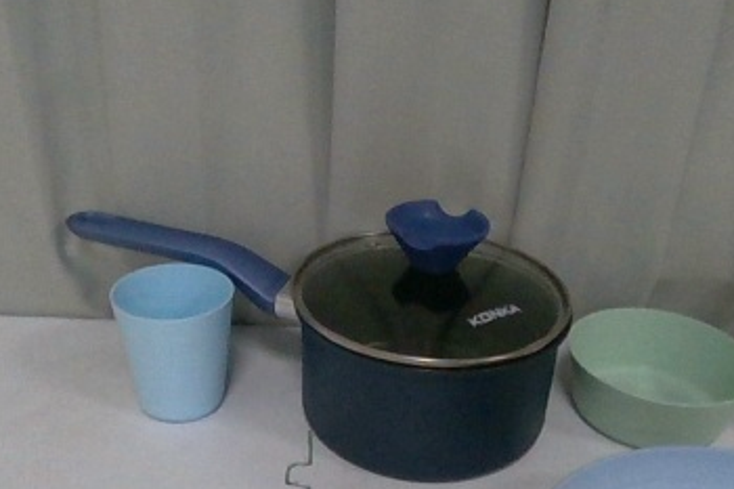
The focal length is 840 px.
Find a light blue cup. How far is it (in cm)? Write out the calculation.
Pixel: (162, 336)
Endpoints: (165, 265), (203, 416)
Size in the image = sqrt((203 - 165)**2 + (416 - 265)**2) = 156 px
Actual size ~ 10.2 cm
Depth = focal length * actual size / size in the image = 840 * 10.2 / 156 = 54.9 cm
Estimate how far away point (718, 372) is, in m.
0.57
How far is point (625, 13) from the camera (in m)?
0.49
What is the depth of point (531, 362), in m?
0.47
